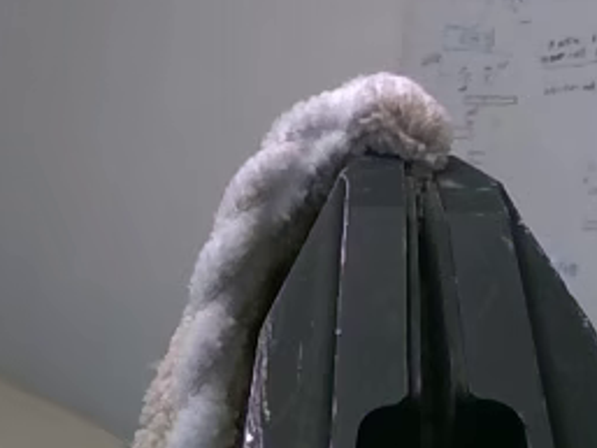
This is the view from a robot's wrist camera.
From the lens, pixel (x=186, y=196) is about one hundred sixty-five centimetres away.
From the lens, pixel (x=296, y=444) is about eight centimetres away.
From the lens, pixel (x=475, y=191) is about eleven centimetres away.
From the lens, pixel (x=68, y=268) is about one hundred eighty-five centimetres away.
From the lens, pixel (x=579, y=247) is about one hundred nineteen centimetres away.
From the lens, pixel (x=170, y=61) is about one hundred sixty-nine centimetres away.
